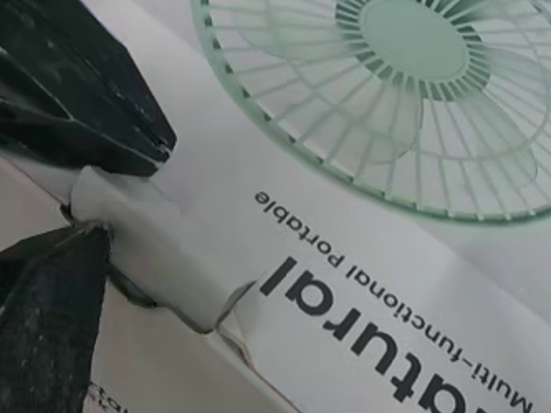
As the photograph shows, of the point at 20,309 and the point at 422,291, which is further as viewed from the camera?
the point at 422,291

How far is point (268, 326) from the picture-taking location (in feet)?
0.312

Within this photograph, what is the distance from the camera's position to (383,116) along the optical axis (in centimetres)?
12.6

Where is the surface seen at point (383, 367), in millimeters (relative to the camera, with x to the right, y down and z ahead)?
(16, 24, 97)

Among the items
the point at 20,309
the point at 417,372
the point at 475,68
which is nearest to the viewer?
the point at 20,309

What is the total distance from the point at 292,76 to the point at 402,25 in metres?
0.036

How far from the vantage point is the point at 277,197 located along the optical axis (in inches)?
4.25

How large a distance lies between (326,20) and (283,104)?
0.094ft

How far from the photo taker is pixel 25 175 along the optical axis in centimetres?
10.1

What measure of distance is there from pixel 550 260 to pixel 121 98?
81 millimetres

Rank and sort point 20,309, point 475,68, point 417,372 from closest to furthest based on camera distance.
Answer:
point 20,309, point 417,372, point 475,68

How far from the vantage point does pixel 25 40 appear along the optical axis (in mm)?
86

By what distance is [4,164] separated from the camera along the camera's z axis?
0.102 metres

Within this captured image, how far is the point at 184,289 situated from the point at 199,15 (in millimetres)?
59

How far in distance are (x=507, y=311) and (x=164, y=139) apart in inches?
2.50

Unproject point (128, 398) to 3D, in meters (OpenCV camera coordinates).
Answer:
(-0.028, 0.036, 0.124)

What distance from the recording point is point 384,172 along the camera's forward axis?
0.118m

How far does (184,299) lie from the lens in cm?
9.4

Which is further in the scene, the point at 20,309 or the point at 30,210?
the point at 30,210

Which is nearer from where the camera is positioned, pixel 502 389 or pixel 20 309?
pixel 20 309

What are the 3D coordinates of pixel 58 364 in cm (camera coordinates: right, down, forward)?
(-2.6, 1.9, 7.8)

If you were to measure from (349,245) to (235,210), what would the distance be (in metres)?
0.020

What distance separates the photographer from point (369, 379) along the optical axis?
9.5 centimetres
